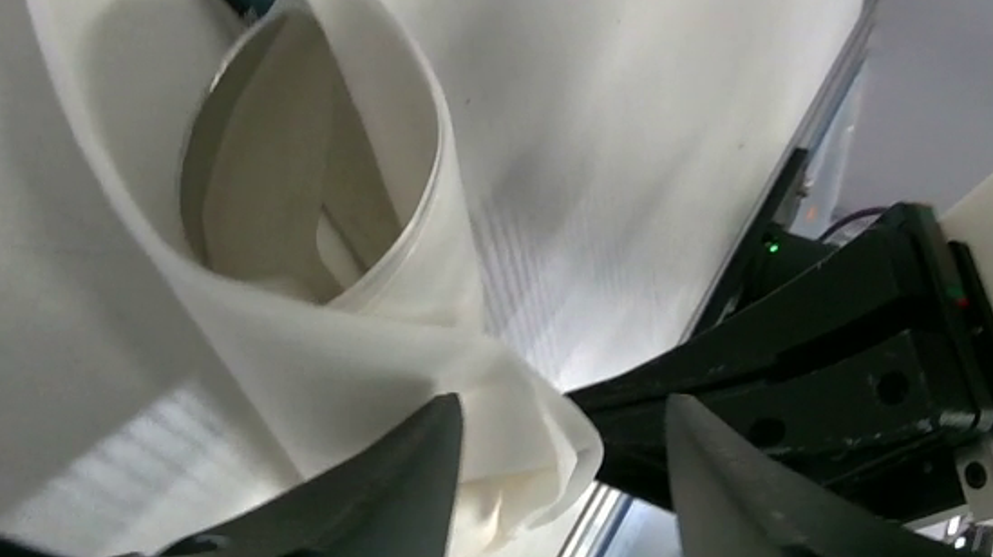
Input: Does the end effector have to travel left to line up with the utensils @ 277,154? (yes/no)
Output: yes
Input: How far away from the viewer does the utensils @ 277,154 sit? In cm, please. Number only.
Output: 12.6
